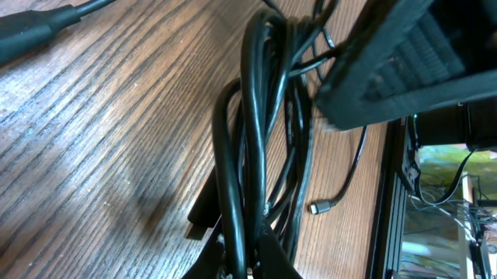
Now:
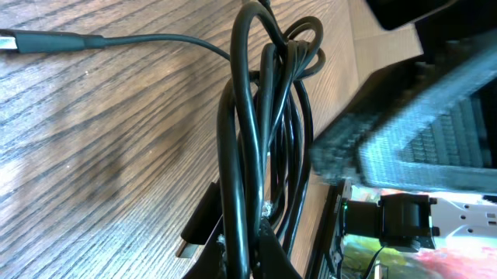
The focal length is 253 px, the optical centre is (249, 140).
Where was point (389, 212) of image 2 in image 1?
[476, 109]
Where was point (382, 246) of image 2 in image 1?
[471, 152]
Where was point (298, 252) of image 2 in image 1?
[363, 175]
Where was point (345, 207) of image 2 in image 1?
[414, 116]
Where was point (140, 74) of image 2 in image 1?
out of view
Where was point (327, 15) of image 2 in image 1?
out of view
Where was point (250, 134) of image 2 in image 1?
moved
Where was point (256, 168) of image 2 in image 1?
moved
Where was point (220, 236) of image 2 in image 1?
on the gripper
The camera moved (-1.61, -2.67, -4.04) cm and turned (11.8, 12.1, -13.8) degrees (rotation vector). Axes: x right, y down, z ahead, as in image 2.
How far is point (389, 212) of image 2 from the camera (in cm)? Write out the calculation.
In image 1: (476, 109)
Lens distortion: small
Without the rotation = (476, 109) rotated by (-11.8, -12.1, 13.8) degrees = (392, 204)
Shift in y = 204 - 212 = -8 px, too small to triangulate
Estimated depth ≈ 40.8 cm
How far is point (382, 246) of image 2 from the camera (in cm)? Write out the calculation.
In image 1: (471, 152)
Lens distortion: small
Without the rotation = (471, 152) rotated by (-11.8, -12.1, 13.8) degrees = (385, 242)
Shift in y = 242 - 246 = -4 px, too small to triangulate
Estimated depth ≈ 40.1 cm
